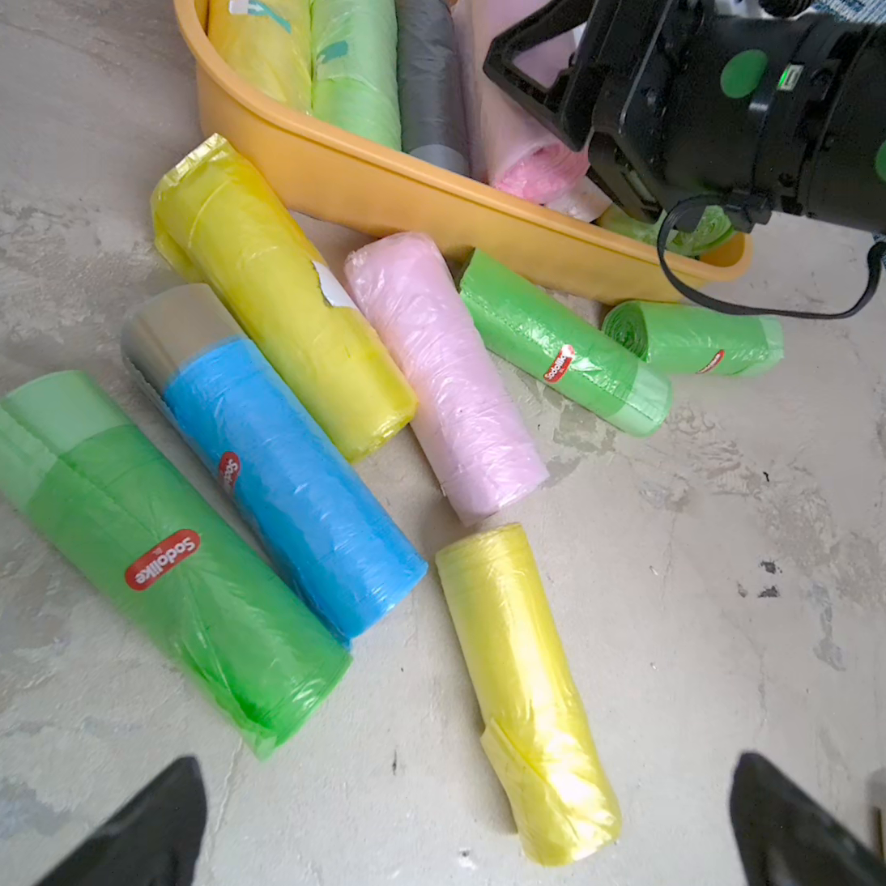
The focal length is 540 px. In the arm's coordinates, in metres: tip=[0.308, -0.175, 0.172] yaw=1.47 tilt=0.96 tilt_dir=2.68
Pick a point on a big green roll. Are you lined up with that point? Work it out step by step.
Big green roll: at (157, 552)
Going straight down, the gripper lands at: (302, 742)
Offset right in the image ≈ -0.062 m
Offset up in the image ≈ 0.057 m
Image right, in the arm's axes = (cos(yaw), sin(yaw)) = (cos(1.47), sin(1.47)) = (0.101, 0.995)
Image up, in the arm's axes = (-sin(yaw), cos(yaw)) = (-0.995, 0.101)
Move = offset right * image right + offset up * image up = -0.062 * (0.101, 0.995) + 0.057 * (-0.995, 0.101) = (-0.063, -0.056) m
Goal = tip + move = (0.308, -0.175) + (-0.063, -0.056) = (0.245, -0.231) m
Length of the move = sqrt((-0.063)^2 + (-0.056)^2) = 0.084 m
Lined up (within 0.02 m)? 0.084 >= 0.02, so no
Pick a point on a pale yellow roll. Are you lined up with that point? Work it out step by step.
Pale yellow roll: at (527, 696)
Going straight down, the gripper lands at: (302, 742)
Offset right in the image ≈ 0.085 m
Offset up in the image ≈ 0.016 m
Image right, in the arm's axes = (cos(yaw), sin(yaw)) = (cos(1.47), sin(1.47)) = (0.101, 0.995)
Image up, in the arm's axes = (-sin(yaw), cos(yaw)) = (-0.995, 0.101)
Move = offset right * image right + offset up * image up = 0.085 * (0.101, 0.995) + 0.016 * (-0.995, 0.101) = (-0.007, 0.086) m
Goal = tip + move = (0.308, -0.175) + (-0.007, 0.086) = (0.301, -0.089) m
Length of the move = sqrt((-0.007)^2 + 0.086^2) = 0.086 m
Lined up (within 0.02 m)? 0.086 >= 0.02, so no
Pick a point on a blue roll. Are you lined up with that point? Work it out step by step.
Blue roll: at (291, 491)
Going straight down, the gripper lands at: (302, 742)
Offset right in the image ≈ -0.022 m
Offset up in the image ≈ 0.084 m
Image right, in the arm's axes = (cos(yaw), sin(yaw)) = (cos(1.47), sin(1.47)) = (0.101, 0.995)
Image up, in the arm's axes = (-sin(yaw), cos(yaw)) = (-0.995, 0.101)
Move = offset right * image right + offset up * image up = -0.022 * (0.101, 0.995) + 0.084 * (-0.995, 0.101) = (-0.086, -0.013) m
Goal = tip + move = (0.308, -0.175) + (-0.086, -0.013) = (0.222, -0.188) m
Length of the move = sqrt((-0.086)^2 + (-0.013)^2) = 0.087 m
Lined up (within 0.02 m)? 0.087 >= 0.02, so no
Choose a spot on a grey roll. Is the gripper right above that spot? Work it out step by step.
Grey roll: at (432, 71)
Going straight down, the gripper lands at: (302, 742)
Offset right in the image ≈ 0.021 m
Offset up in the image ≈ 0.314 m
Image right, in the arm's axes = (cos(yaw), sin(yaw)) = (cos(1.47), sin(1.47)) = (0.101, 0.995)
Image up, in the arm's axes = (-sin(yaw), cos(yaw)) = (-0.995, 0.101)
Move = offset right * image right + offset up * image up = 0.021 * (0.101, 0.995) + 0.314 * (-0.995, 0.101) = (-0.310, 0.053) m
Goal = tip + move = (0.308, -0.175) + (-0.310, 0.053) = (-0.002, -0.122) m
Length of the move = sqrt((-0.310)^2 + 0.053^2) = 0.314 m
Lined up (within 0.02 m)? 0.314 >= 0.02, so no
